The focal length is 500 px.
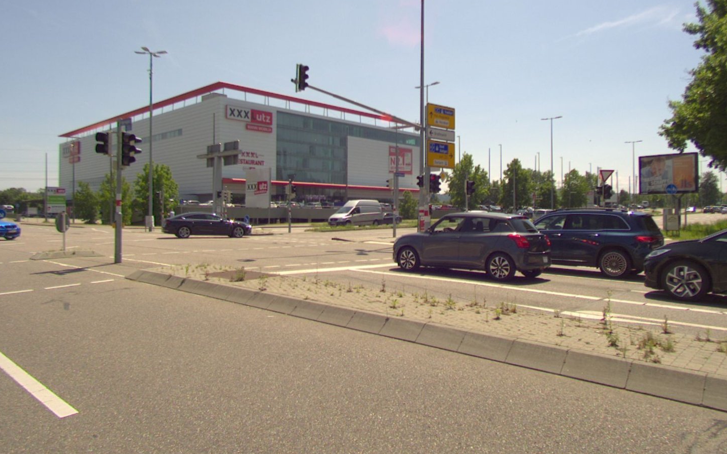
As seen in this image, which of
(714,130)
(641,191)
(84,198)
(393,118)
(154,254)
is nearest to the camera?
(154,254)

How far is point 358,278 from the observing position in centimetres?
1062

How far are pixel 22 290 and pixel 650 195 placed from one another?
39285 millimetres

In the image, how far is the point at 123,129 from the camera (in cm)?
1208

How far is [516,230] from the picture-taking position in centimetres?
1071

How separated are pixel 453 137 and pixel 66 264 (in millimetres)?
16776

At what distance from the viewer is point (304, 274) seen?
1113cm

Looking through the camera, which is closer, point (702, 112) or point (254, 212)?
point (702, 112)

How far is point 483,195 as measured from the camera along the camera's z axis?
79.7 m

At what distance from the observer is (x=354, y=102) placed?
62.0ft

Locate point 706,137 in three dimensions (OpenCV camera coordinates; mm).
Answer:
(16315, -4151, 23729)

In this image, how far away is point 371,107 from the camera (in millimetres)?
19666

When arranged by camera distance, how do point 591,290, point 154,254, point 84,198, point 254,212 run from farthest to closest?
point 84,198, point 254,212, point 154,254, point 591,290

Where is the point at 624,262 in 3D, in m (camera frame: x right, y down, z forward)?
(6.18, 0.82, 11.93)

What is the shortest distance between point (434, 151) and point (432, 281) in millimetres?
13097

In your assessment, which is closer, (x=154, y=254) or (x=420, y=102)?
(x=154, y=254)

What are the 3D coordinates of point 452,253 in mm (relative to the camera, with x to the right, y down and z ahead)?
(2017, 587, 11480)

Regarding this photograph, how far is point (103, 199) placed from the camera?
68.7 metres

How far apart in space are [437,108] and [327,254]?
9.42 m

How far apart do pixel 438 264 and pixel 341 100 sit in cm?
902

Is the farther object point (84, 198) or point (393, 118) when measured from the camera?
point (84, 198)

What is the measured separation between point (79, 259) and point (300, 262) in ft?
19.7

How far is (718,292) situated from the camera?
8803mm
